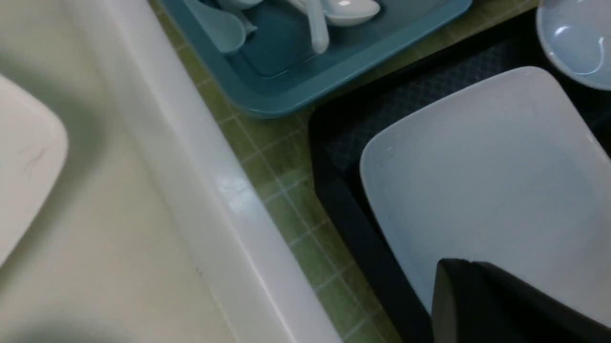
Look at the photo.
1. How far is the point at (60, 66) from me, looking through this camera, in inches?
13.6 inches
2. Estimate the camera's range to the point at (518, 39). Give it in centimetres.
44.9 centimetres
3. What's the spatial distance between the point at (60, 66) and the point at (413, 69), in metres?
0.302 metres
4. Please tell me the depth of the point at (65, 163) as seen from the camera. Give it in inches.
12.7 inches
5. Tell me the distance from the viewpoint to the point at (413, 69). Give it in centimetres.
40.6 centimetres
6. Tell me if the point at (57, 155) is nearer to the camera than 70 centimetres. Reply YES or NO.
YES
